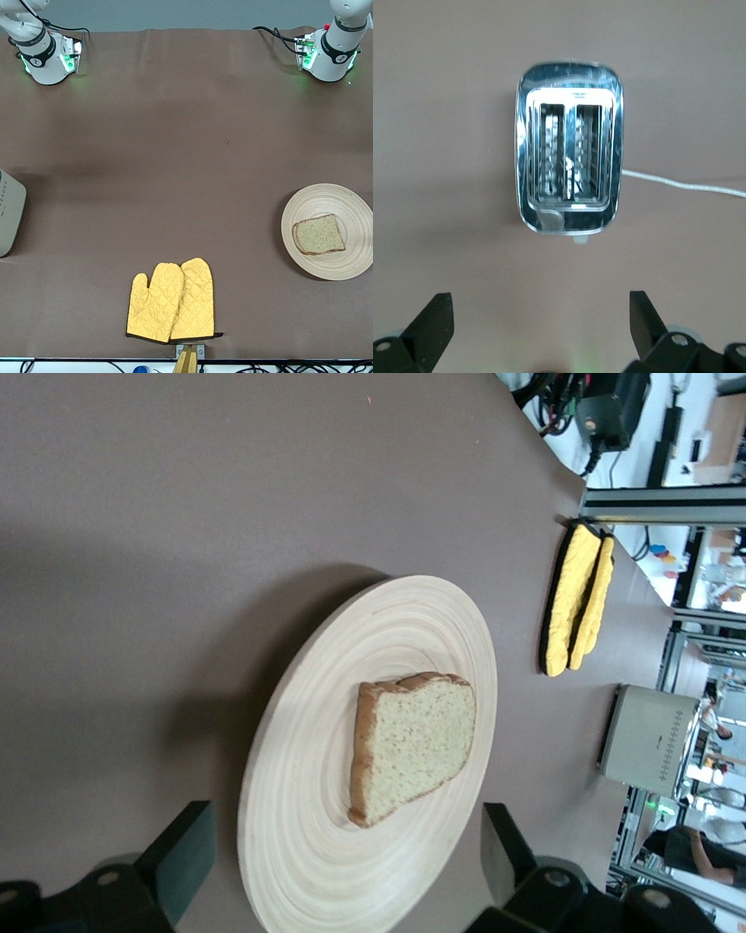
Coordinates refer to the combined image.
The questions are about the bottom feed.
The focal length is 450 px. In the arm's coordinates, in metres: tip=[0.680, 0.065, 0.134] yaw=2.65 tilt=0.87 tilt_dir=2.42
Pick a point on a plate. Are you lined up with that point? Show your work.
Plate: pixel (304, 841)
Where the gripper would land, going straight down: (171, 731)
Gap right in the image ≈ 0.074 m
Gap up in the image ≈ -0.106 m
Image right, in the arm's axes = (cos(yaw), sin(yaw)) = (cos(2.65), sin(2.65)) = (-0.882, 0.472)
Image up, in the arm's axes = (-sin(yaw), cos(yaw)) = (-0.472, -0.882)
Move = gap right × image right + gap up × image up = 0.074 × (-0.882, 0.472) + (-0.106) × (-0.472, -0.882) = (-0.015, 0.128) m
New position = tip + move = (0.680, 0.065) + (-0.015, 0.128) = (0.665, 0.193) m
Length of the move = √((-0.015)² + 0.128²) = 0.129 m
Lined up (within 0.02 m)? 0.129 ≥ 0.02, so no
